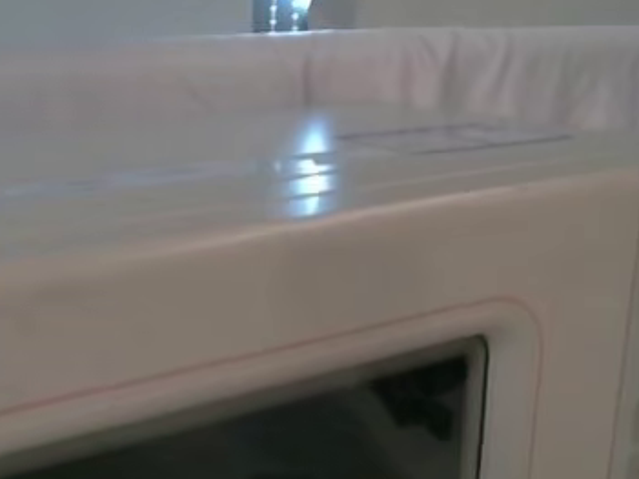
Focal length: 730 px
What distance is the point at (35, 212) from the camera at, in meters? It's 0.213 meters away.
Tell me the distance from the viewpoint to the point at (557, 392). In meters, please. The camera is 0.287 meters from the point at (557, 392).
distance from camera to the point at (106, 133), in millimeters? 439 millimeters.
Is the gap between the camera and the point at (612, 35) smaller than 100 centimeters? Yes
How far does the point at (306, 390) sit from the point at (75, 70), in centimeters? Somewhere around 33.2 centimeters.
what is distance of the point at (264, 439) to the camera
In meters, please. 0.227 meters, roughly.
